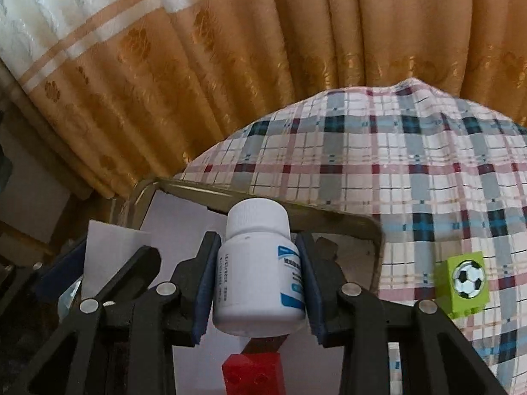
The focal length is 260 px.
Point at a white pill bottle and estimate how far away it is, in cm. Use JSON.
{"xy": [258, 300], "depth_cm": 8.0}
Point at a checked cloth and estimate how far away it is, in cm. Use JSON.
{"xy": [450, 176], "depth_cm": 18.6}
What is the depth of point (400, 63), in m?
0.36
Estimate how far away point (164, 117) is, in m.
0.62
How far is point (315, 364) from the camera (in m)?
0.13
